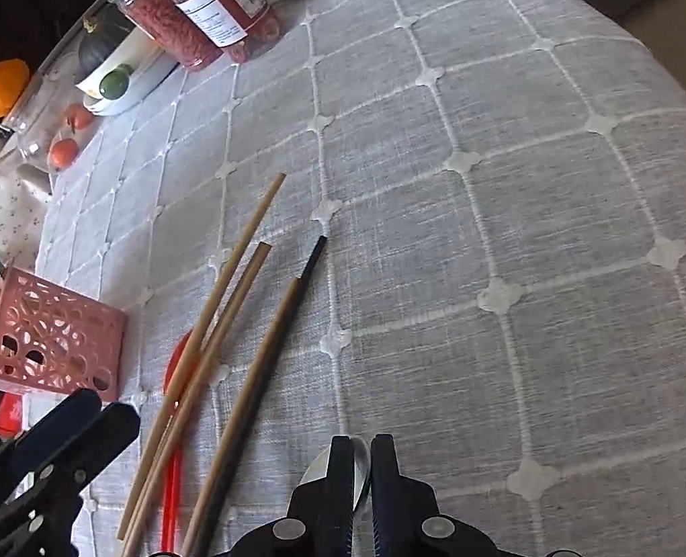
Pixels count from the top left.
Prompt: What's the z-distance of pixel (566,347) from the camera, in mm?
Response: 131 mm.

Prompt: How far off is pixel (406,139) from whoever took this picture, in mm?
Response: 204 mm.

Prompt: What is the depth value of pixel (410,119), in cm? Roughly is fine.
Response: 21 cm.

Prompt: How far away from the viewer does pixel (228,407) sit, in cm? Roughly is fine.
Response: 19 cm.

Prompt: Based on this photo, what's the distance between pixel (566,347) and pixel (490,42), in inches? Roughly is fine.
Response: 7 in.

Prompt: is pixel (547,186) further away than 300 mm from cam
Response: No.

